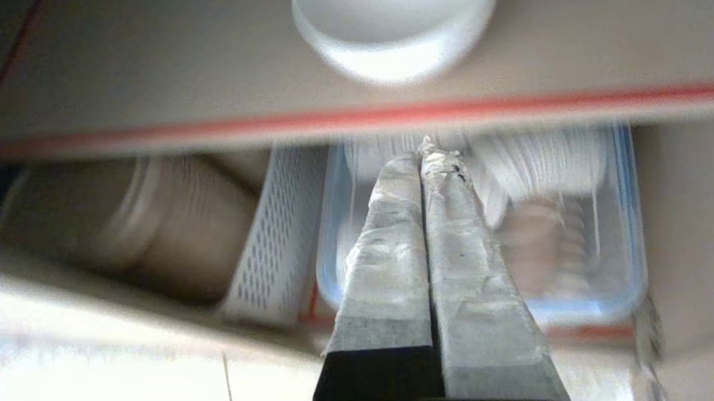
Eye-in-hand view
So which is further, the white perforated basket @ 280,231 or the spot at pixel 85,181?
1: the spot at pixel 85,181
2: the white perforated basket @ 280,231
2
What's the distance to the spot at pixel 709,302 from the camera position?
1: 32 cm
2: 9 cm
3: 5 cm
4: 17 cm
1
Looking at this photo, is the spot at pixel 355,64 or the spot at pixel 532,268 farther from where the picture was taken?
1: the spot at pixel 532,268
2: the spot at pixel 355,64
1
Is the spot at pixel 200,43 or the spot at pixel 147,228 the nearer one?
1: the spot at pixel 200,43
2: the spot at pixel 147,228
1
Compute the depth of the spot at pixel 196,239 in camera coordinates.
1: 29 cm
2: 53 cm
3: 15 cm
2
